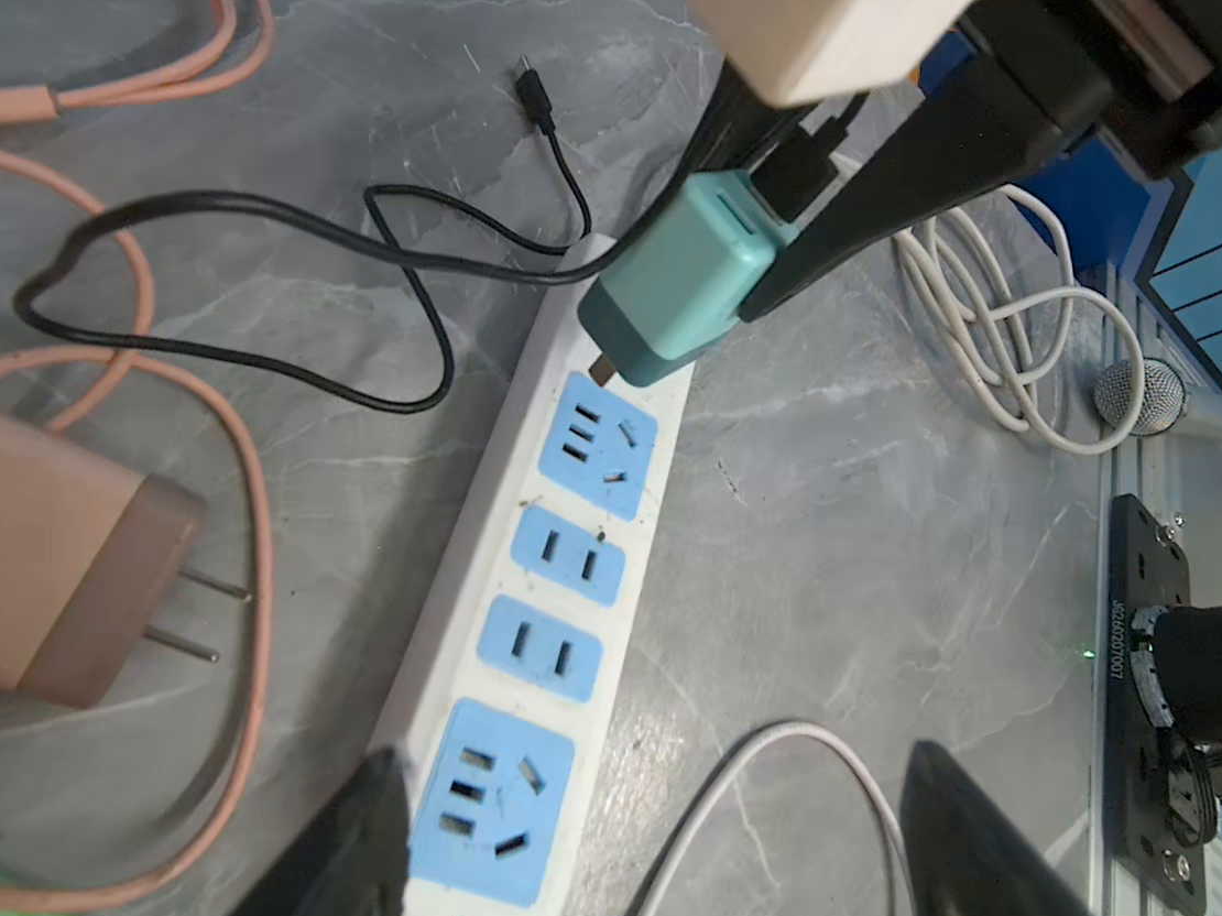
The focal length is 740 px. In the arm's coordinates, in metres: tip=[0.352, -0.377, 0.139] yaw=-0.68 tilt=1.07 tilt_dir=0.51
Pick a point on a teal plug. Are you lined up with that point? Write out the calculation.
Teal plug: at (677, 286)
Going straight down, the gripper lands at: (389, 779)
Offset right in the picture: about 0.022 m
Offset up in the picture: about 0.092 m
Picture right, in the arm's axes = (cos(yaw), sin(yaw)) = (cos(-0.68), sin(-0.68)) = (0.778, -0.629)
Picture up, in the arm's axes = (-sin(yaw), cos(yaw)) = (0.629, 0.778)
Move = offset right * picture right + offset up * picture up = 0.022 * (0.778, -0.629) + 0.092 * (0.629, 0.778) = (0.075, 0.058) m
Goal = tip + move = (0.352, -0.377) + (0.075, 0.058) = (0.427, -0.319) m
Length of the move = sqrt(0.075^2 + 0.058^2) = 0.095 m
Lined up (within 0.02 m)? 0.095 >= 0.02, so no
